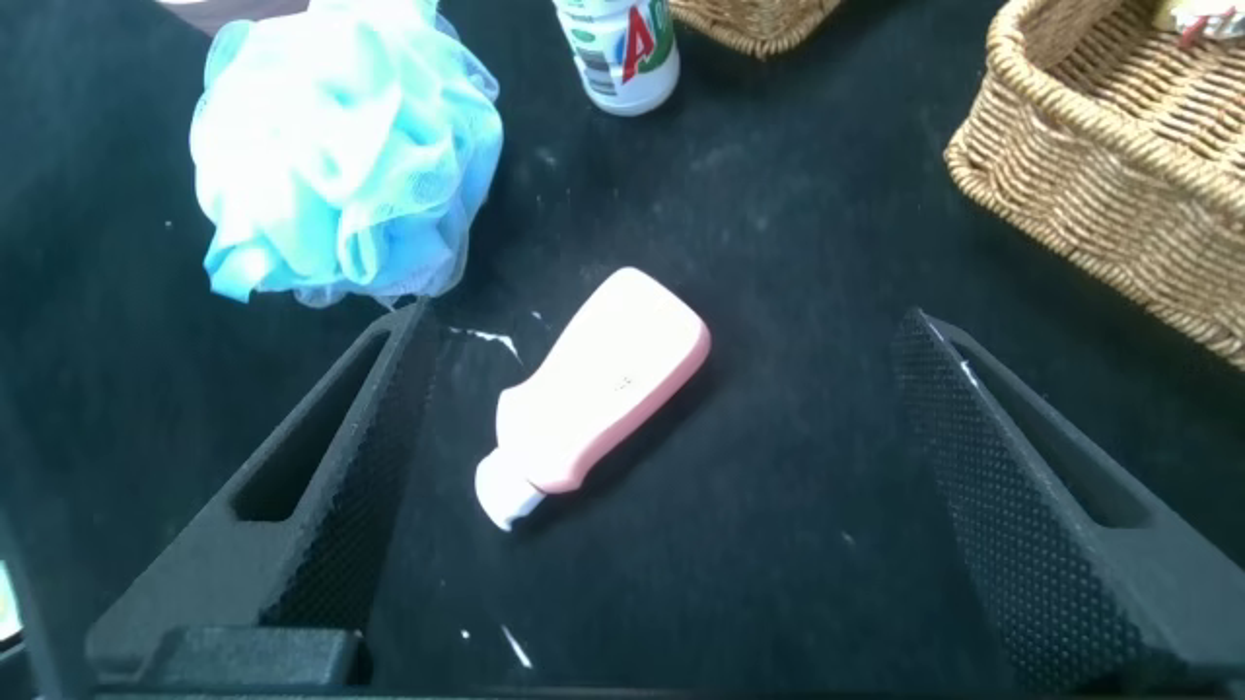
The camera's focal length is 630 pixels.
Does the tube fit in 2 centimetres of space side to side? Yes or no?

No

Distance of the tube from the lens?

25.4 centimetres

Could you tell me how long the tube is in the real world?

11.8 centimetres

